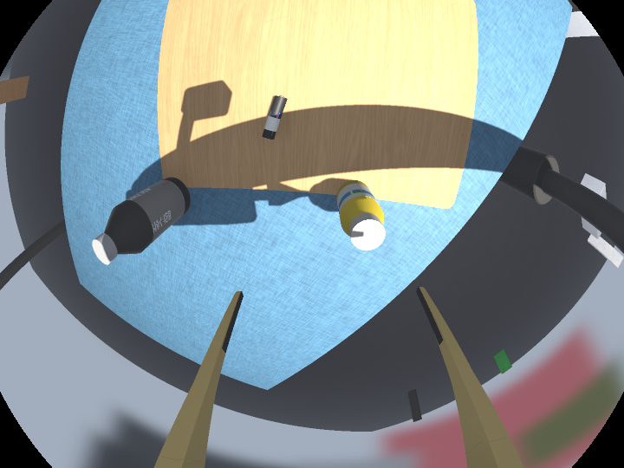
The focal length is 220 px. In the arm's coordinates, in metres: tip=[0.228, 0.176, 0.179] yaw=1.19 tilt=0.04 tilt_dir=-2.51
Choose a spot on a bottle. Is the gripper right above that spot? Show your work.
Bottle: at (360, 215)
Where the gripper would land: (327, 195)
Gap right in the picture ≈ 0.027 m
Gap up in the picture ≈ 0.014 m (measured parallel to the ground, though from here the point appears below the landing spot)
Picture right, in the arm's axes = (cos(yaw), sin(yaw)) = (cos(1.19), sin(1.19)) = (0.372, 0.928)
Picture up, in the arm's axes = (-sin(yaw), cos(yaw)) = (-0.928, 0.372)
Move = gap right × picture right + gap up × picture up = 0.027 × (0.372, 0.928) + 0.014 × (-0.928, 0.372) = (-0.003, 0.030) m
New position = tip + move = (0.228, 0.176) + (-0.003, 0.030) = (0.225, 0.206) m
Distance to move = √((-0.003)² + 0.030²) = 0.030 m
Lined up (within 0.02 m)? 0.030 ≥ 0.02, so no
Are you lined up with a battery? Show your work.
Battery: at (274, 117)
Where the gripper would land: (327, 195)
Gap right in the picture ≈ -0.057 m
Gap up in the picture ≈ 0.099 m
Picture right, in the arm's axes = (cos(yaw), sin(yaw)) = (cos(1.19), sin(1.19)) = (0.372, 0.928)
Picture up, in the arm's axes = (-sin(yaw), cos(yaw)) = (-0.928, 0.372)
Move = gap right × picture right + gap up × picture up = -0.057 × (0.372, 0.928) + 0.099 × (-0.928, 0.372) = (-0.113, -0.016) m
New position = tip + move = (0.228, 0.176) + (-0.113, -0.016) = (0.115, 0.160) m
Distance to move = √((-0.113)² + (-0.016)²) = 0.114 m
Lined up (within 0.02 m)? 0.114 ≥ 0.02, so no
